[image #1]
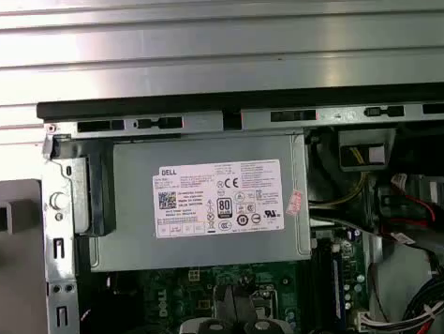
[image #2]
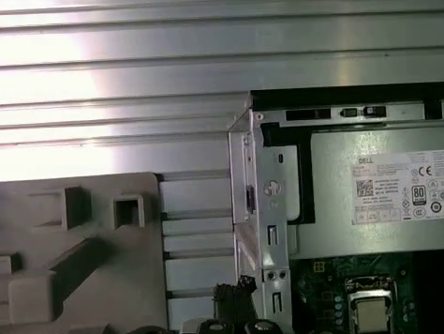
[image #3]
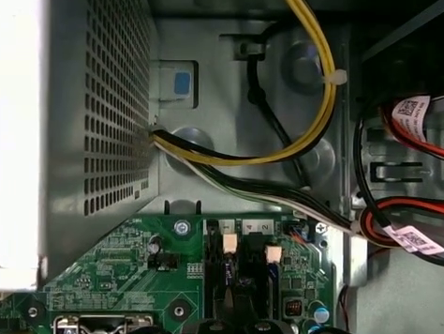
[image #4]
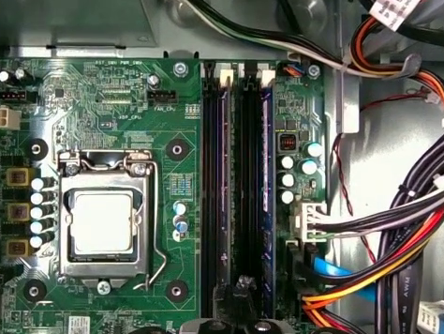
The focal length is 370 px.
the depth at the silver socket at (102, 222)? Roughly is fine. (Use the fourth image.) It's about 19 cm away.
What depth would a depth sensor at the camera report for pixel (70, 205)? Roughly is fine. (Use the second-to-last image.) Roughly 6 cm from the viewpoint.
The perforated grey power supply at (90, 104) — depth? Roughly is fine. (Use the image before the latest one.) Approximately 7 cm.
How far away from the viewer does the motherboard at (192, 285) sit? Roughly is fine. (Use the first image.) Approximately 37 cm.
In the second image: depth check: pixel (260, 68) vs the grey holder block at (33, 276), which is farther Pixel (260, 68) sits farther back.
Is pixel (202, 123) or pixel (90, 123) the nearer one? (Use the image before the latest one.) Closer: pixel (90, 123)
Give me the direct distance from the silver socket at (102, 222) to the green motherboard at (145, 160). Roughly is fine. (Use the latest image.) It comes to 4 cm.
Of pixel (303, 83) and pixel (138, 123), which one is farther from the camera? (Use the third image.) It's pixel (303, 83).
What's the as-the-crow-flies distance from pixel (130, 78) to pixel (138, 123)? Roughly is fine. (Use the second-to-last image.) 2 cm or so.
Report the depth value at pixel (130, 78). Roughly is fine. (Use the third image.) Estimated at 12 cm.
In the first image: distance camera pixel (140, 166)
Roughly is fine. It's about 22 cm away.
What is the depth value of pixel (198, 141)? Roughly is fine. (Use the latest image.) It's about 20 cm away.
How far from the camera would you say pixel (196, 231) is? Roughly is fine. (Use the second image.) It's about 38 cm away.
